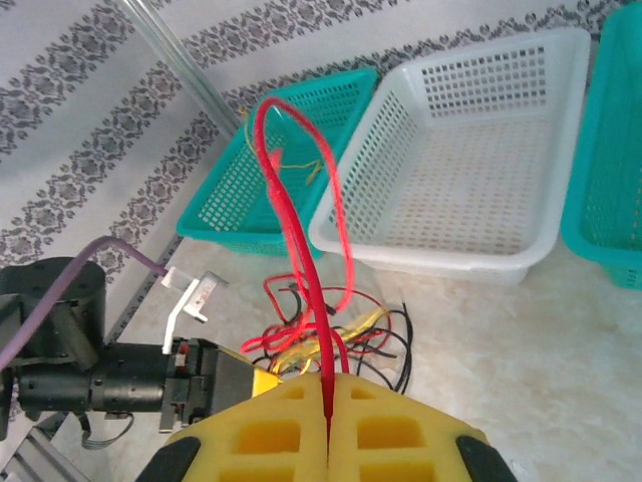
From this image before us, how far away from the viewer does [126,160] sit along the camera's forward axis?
78.6 centimetres

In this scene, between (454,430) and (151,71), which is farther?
(151,71)

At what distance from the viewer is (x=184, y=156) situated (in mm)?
889

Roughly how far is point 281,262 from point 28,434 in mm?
539

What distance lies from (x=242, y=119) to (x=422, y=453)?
38.72 inches

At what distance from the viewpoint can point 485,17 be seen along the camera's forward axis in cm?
55.3

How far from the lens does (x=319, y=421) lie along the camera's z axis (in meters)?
0.069

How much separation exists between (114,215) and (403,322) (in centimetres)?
61.0

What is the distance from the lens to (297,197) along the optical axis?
69.6 cm

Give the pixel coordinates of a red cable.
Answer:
(294, 239)

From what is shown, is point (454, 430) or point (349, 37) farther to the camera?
point (349, 37)

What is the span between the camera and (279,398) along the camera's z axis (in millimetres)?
78

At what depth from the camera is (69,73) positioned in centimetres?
69.1

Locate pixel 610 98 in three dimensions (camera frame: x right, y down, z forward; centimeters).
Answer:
(29.7, -15.0, 40.1)

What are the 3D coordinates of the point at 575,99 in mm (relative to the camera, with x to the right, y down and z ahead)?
(262, -150, 402)

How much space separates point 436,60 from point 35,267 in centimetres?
54.8

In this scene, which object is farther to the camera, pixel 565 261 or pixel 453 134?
pixel 453 134

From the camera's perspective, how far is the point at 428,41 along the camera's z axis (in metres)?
0.615
